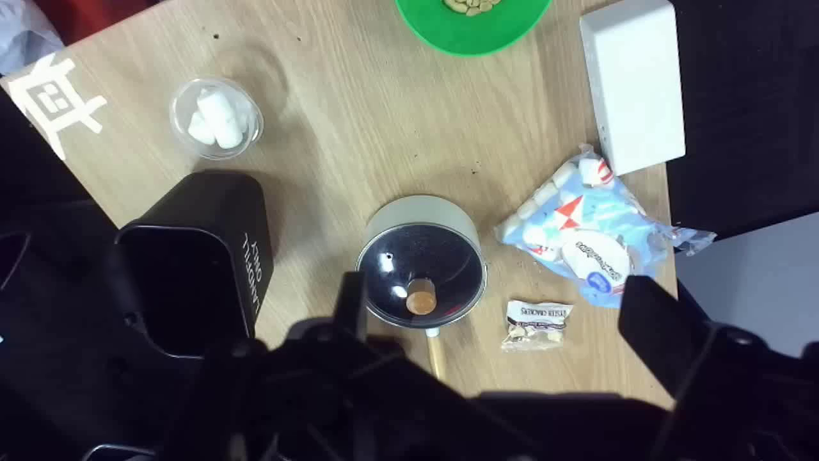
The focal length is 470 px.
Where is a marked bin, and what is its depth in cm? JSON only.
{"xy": [224, 204], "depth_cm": 52.7}
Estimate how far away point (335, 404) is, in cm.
10.5
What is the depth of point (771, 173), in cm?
148.7
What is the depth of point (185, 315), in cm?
60.4
